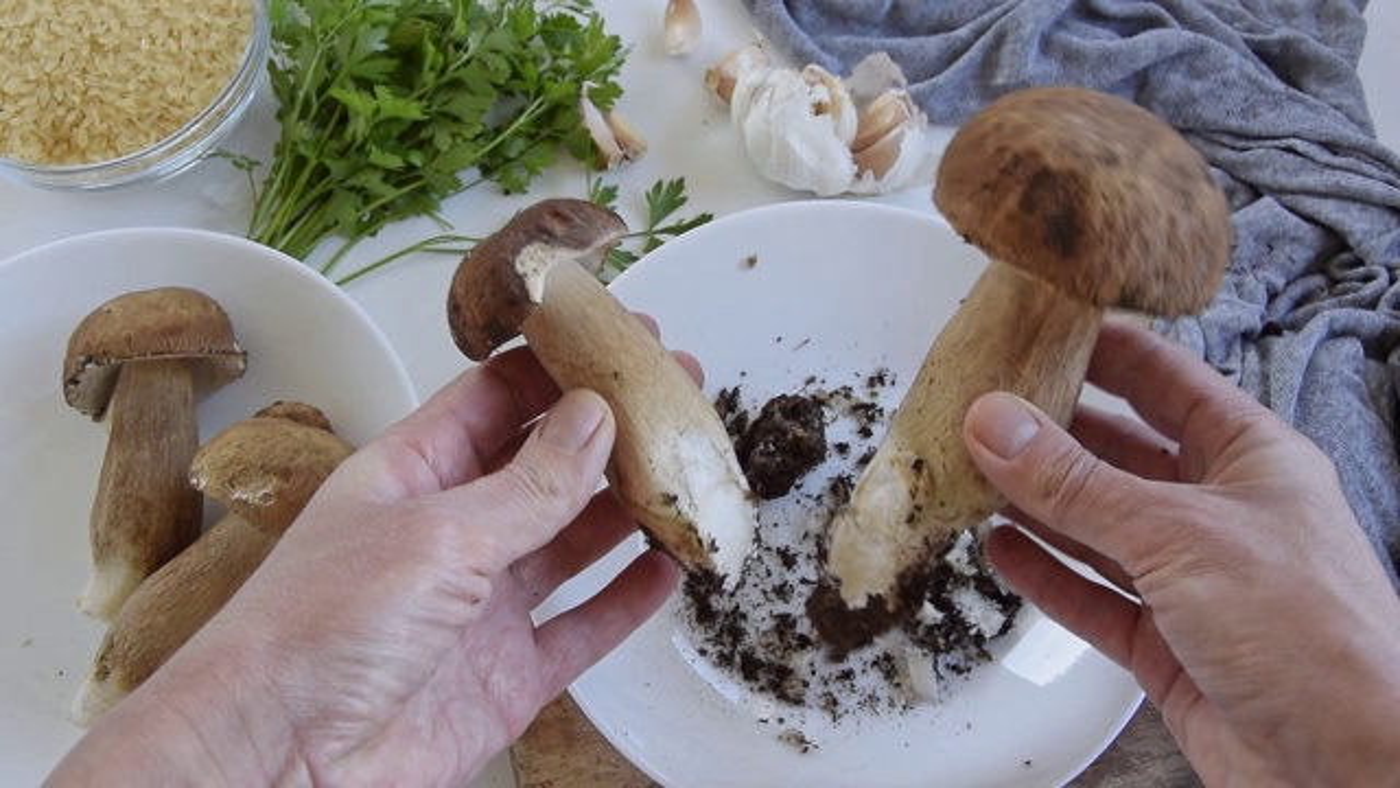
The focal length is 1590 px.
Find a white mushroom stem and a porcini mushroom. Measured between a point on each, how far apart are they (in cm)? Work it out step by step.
White mushroom stem: pixel (932, 427), depth ≈ 43.2 cm
Porcini mushroom: pixel (1024, 311), depth ≈ 41.7 cm
Difference in the image plane ≈ 3.8 cm
Depth difference = 43.2 - 41.7 = 1.5 cm
Distance = √(difference in the image plane² + depth difference²) = √(3.8² + 1.5²) = 4.1 cm
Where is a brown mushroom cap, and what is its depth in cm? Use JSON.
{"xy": [1088, 200], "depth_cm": 37.3}
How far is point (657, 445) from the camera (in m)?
0.437
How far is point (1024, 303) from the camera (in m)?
0.416
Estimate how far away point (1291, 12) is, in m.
0.631
